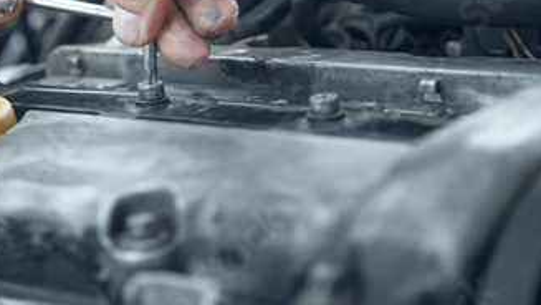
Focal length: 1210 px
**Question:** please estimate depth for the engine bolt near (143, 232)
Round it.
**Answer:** 0.43m

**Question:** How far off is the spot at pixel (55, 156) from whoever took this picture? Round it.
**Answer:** 0.48m

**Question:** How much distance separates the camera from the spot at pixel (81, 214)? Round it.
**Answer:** 0.44m

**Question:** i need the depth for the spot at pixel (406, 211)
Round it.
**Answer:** 0.39m

